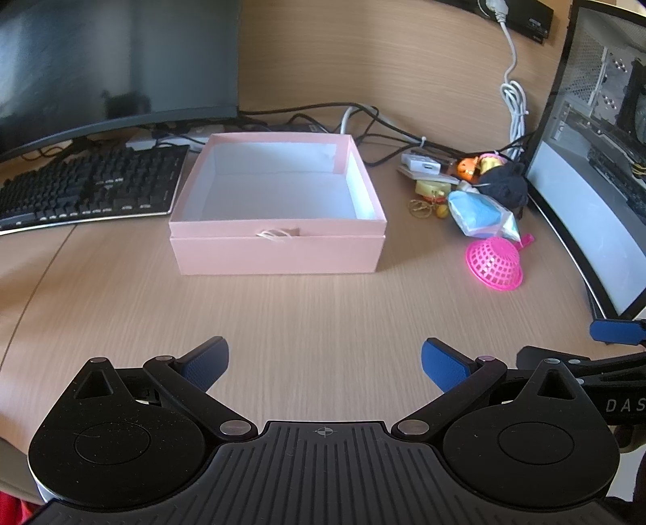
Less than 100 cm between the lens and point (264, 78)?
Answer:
Yes.
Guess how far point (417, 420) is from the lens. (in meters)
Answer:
It's 0.061 m away.
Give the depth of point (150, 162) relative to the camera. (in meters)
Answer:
0.355 m or so.
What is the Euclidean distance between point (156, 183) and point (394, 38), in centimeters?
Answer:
The distance is about 42.8 cm.
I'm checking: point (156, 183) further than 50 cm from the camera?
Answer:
No.
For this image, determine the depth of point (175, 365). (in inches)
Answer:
Depth: 3.5 in.
